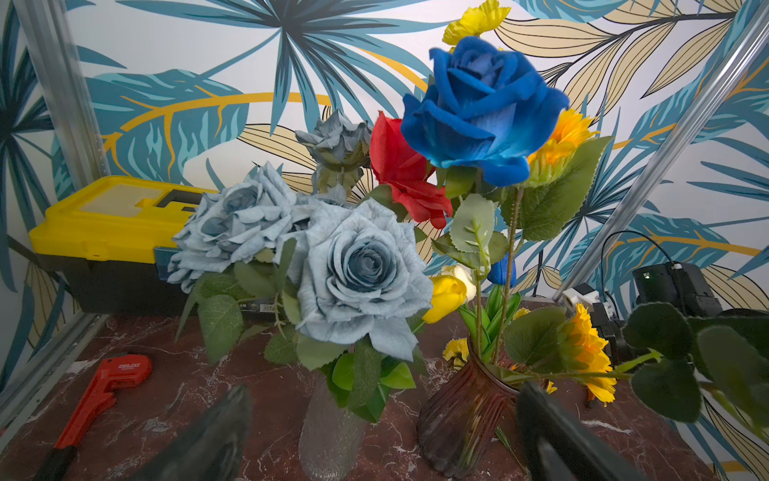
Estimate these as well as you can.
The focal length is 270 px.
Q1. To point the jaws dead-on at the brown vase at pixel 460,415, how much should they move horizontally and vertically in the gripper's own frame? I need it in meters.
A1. right 0.100 m, down 0.261 m

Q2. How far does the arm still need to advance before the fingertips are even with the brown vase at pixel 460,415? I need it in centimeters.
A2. around 15.3 cm

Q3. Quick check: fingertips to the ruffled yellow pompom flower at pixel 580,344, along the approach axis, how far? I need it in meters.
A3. around 0.137 m

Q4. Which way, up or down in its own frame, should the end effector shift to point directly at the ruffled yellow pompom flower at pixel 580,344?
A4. down

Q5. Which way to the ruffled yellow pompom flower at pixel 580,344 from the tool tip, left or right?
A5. right

